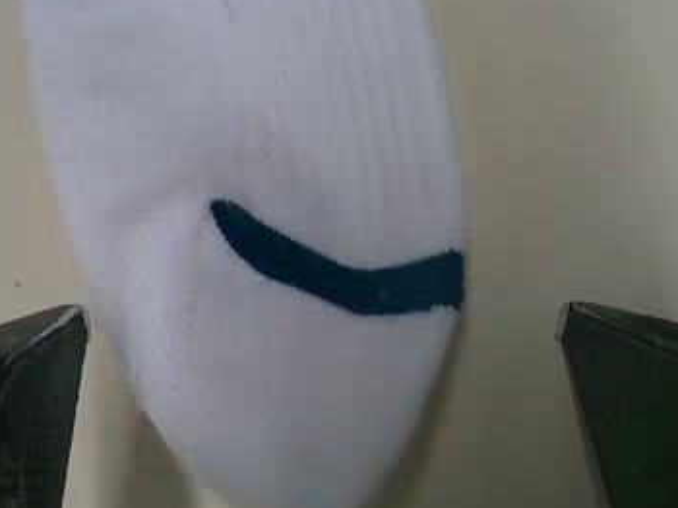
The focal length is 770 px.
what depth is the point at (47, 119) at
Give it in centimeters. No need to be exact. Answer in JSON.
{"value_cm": 14}

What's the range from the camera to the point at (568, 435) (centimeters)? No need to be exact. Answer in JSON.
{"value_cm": 10}

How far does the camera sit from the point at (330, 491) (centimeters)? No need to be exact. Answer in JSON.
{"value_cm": 10}

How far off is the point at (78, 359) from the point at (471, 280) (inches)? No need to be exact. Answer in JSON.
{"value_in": 2}

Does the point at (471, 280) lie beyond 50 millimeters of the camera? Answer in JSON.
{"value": true}

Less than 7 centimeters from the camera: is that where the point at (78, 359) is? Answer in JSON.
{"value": false}

